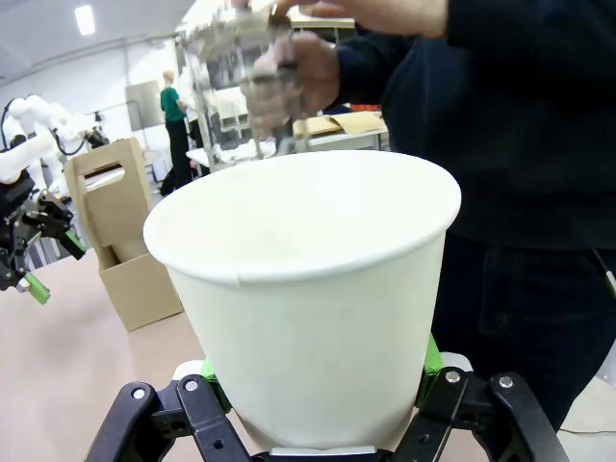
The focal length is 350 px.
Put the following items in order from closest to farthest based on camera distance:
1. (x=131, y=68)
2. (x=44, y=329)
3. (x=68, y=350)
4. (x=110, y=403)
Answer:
(x=110, y=403)
(x=68, y=350)
(x=44, y=329)
(x=131, y=68)

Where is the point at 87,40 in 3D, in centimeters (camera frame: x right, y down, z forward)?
(-352.5, -316.7, 417.1)

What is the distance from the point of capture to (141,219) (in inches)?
18.32

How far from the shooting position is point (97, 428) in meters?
0.259

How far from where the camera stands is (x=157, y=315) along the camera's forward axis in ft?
1.379

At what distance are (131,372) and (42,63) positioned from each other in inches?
256.06

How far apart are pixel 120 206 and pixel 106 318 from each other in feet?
0.527

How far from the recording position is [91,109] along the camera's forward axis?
4969mm

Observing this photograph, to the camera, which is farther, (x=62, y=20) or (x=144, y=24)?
(x=144, y=24)

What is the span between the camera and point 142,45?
5.114m

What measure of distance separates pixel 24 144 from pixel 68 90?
6279mm

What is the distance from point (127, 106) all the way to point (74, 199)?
6.151 metres

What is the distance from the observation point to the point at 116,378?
0.324 meters

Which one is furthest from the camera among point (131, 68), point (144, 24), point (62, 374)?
point (131, 68)

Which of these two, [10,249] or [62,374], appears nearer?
[10,249]

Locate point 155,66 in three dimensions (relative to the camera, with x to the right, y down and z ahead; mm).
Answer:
(-2730, -3087, 5369)

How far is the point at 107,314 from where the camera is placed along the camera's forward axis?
44.5 centimetres

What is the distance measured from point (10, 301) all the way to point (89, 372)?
378 mm

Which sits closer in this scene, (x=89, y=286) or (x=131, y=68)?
(x=89, y=286)

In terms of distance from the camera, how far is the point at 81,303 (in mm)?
482

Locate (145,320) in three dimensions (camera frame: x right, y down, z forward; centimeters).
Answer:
(-20.9, 10.4, 41.4)

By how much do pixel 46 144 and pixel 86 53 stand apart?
636.7cm

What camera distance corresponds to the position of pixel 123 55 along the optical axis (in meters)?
4.974
